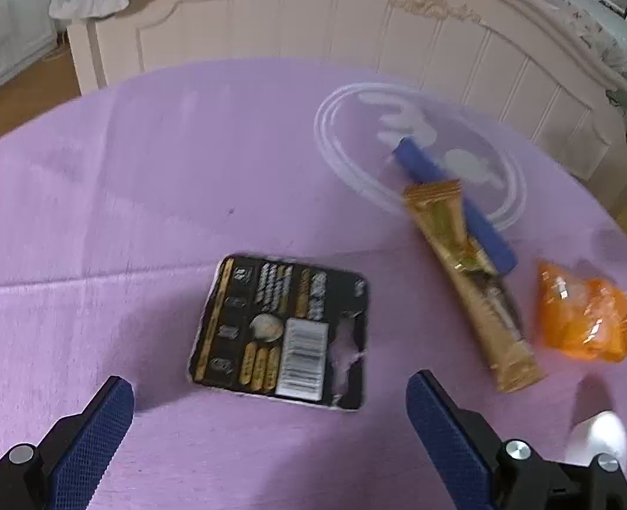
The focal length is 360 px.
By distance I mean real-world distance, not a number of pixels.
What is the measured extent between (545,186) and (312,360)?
229 mm

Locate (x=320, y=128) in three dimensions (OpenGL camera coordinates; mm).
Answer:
(6, 81, -224)

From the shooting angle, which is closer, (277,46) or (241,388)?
(241,388)

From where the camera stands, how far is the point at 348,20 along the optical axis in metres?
0.782

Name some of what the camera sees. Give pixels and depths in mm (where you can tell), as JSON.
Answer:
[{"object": "purple round table", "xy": [160, 181], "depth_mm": 176}, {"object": "orange bag", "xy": [583, 313]}, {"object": "small white cup", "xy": [598, 437]}, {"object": "black square packet", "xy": [284, 328], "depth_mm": 135}, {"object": "cream bed", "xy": [366, 22], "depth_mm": 783}, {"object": "blue strip", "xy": [493, 242], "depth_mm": 185}]

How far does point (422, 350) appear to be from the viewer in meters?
0.141

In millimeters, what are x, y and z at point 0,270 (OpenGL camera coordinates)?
(-150, -5, -126)

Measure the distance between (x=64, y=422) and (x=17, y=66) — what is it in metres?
2.526

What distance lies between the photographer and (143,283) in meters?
0.139

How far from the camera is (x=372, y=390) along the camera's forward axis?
0.127m

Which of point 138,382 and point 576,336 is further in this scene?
point 576,336

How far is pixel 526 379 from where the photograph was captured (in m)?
0.130

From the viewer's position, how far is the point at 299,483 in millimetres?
103

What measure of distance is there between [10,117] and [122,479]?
1861mm

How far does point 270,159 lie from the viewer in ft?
0.651

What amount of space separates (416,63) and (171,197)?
2.995 feet

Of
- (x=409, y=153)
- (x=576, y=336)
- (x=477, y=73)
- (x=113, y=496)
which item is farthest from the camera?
(x=477, y=73)

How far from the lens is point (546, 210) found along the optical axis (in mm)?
217
